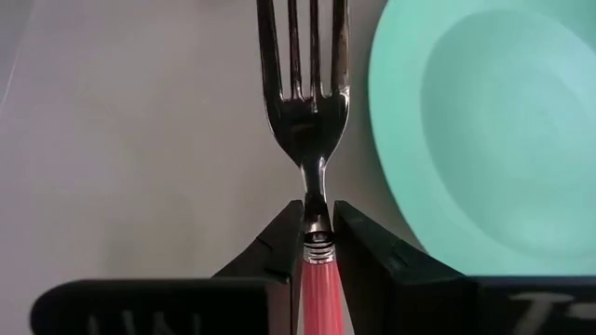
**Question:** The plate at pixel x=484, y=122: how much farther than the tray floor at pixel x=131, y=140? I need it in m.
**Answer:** ~0.045 m

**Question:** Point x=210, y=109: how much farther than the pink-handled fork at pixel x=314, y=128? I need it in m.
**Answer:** ~0.065 m

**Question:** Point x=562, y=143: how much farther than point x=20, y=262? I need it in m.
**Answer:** ~0.073 m

